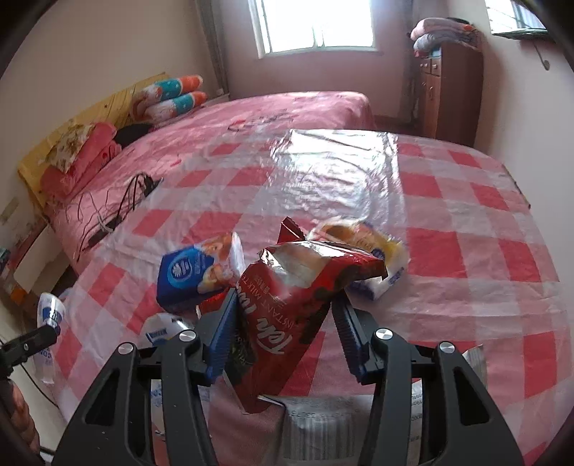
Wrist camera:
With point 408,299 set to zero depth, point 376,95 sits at 179.3 centimetres.
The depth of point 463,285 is 13.5 centimetres.
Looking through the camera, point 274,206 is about 24.4 centimetres away.
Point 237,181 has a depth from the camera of 30.3 centimetres.
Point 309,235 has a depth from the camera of 18.4 centimetres.
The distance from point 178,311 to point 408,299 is 17.6 centimetres.
